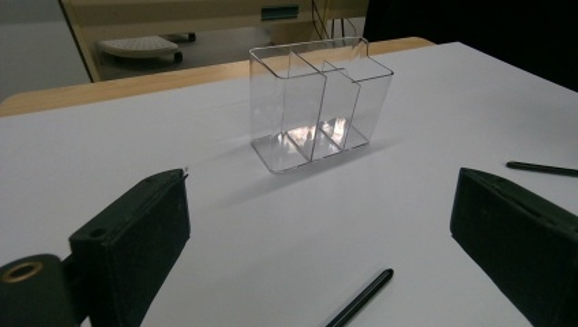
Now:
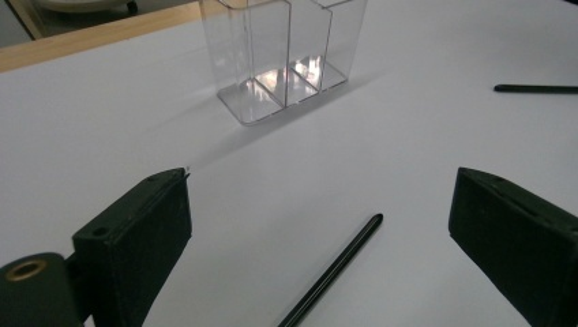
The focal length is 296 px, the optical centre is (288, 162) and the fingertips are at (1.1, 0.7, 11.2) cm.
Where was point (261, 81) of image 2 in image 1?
[291, 135]
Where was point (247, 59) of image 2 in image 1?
[282, 116]
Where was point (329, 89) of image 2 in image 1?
[351, 149]
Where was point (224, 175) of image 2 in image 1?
[249, 216]
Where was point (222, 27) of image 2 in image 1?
[266, 88]
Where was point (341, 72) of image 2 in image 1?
[363, 136]
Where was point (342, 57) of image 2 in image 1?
[366, 123]
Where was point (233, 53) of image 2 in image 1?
[272, 110]
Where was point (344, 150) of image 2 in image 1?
[361, 205]
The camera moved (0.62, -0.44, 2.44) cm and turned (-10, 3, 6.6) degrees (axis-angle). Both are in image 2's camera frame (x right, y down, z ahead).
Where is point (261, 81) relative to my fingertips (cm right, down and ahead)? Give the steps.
Match in image 1: (291, 135)
Lens distortion: small
Without the rotation = (291, 135) rotated by (10, -3, -6.6) degrees = (269, 82)
Shift in x = 269 − 261 = 8 px, too small to triangulate
Depth ≈ 23.1 cm
Right of the camera = (x − centre x) × depth ÷ focal length = (261 − 288) × 23.1 ÷ 296 = -2.1 cm
Down from the camera = (y − centre y) × depth ÷ focal length = (81 − 162) × 23.1 ÷ 296 = -6.3 cm
Offset = (right, down, depth) − fingertips = (-2.1, -6.3, 23.1) − (1.1, 0.7, 11.2) = (-3.2, -7.0, 11.9) cm
If I closed now, would that point be between the fingertips? no
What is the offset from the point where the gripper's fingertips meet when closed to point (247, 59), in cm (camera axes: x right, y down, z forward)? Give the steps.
Match in image 1: (282, 116)
Lens distortion: small, but there's too little parallax to triangulate reliably
Depth ≈ 20.9 cm
Right of the camera = (x − centre x) × depth ÷ focal length = (247 − 288) × 20.9 ÷ 296 = -2.9 cm
Down from the camera = (y − centre y) × depth ÷ focal length = (59 − 162) × 20.9 ÷ 296 = -7.3 cm
Offset = (right, down, depth) − fingertips = (-2.9, -7.3, 20.9) − (1.1, 0.7, 11.2) = (-4.0, -8.0, 9.7) cm
If I closed now, would that point be between the fingertips? no
